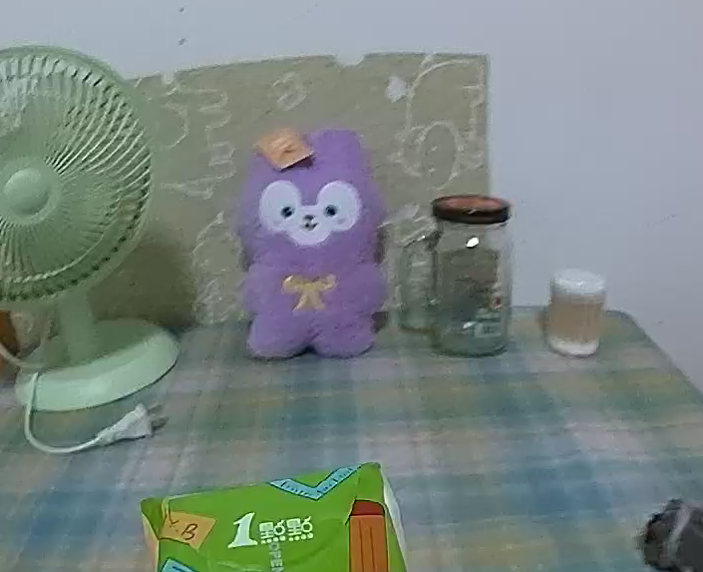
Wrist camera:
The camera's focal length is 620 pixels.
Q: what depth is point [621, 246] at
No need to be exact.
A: 0.66 m
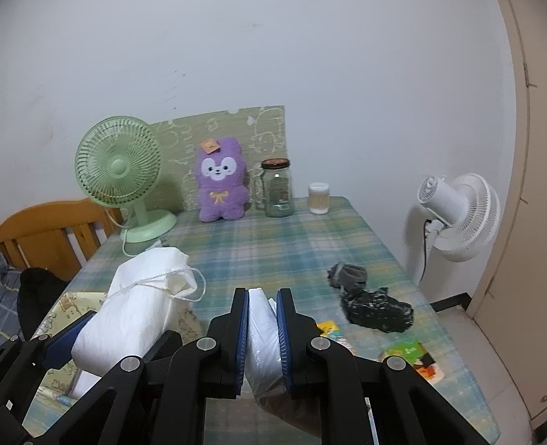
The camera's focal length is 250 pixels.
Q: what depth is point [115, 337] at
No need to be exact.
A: 0.10 m
